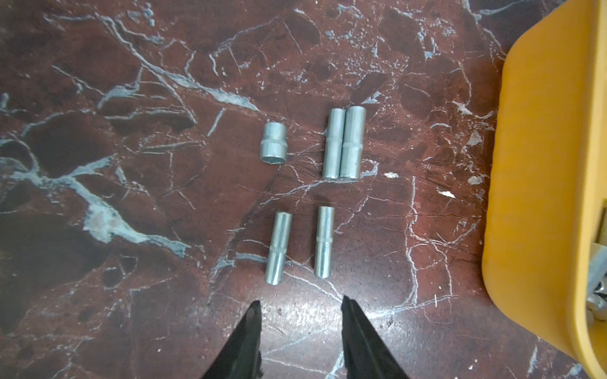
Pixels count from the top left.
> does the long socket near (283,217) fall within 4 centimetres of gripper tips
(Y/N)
N
